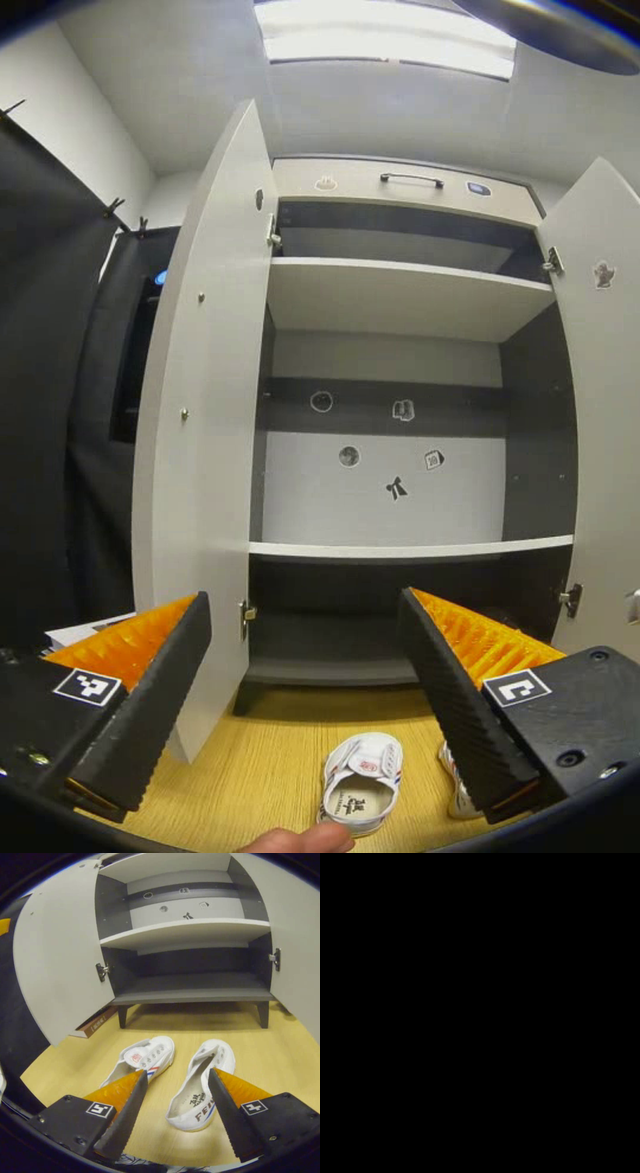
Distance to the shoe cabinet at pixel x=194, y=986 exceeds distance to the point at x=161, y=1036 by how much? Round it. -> 0.06 m
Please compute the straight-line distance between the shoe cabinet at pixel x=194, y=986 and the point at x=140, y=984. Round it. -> 0.21 m
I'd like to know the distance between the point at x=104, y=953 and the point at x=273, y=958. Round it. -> 0.45 m
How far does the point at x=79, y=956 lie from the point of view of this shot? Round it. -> 0.29 m
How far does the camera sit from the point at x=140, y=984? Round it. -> 0.50 m
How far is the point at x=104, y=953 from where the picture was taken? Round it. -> 0.37 m
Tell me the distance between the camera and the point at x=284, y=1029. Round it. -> 0.30 m
